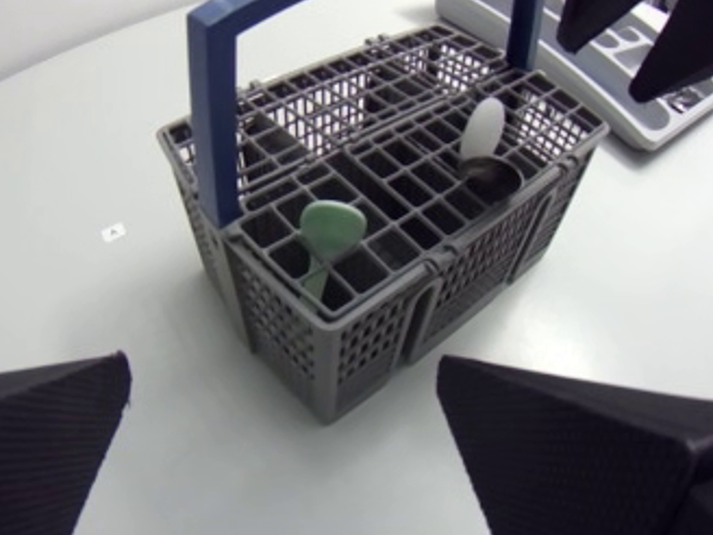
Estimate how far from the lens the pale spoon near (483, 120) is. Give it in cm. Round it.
Roughly 22 centimetres
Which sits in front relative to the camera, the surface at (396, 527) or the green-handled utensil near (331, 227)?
The green-handled utensil near (331, 227)
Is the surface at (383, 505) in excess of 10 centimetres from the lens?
Yes
